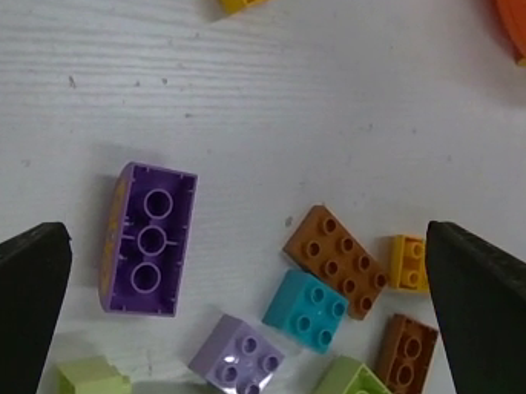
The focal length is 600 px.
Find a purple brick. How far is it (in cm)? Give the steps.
Pixel: (144, 249)
Edges: (134, 312), (157, 168)
Size in the image = sqrt((157 - 134)^2 + (312 - 168)^2) = 146 px
Real size ≈ 6.3 cm
Depth = focal length * real size / size in the image = 600 * 6.3 / 146 = 25.9 cm
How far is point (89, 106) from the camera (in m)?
0.267
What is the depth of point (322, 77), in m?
0.336
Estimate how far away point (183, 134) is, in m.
0.291
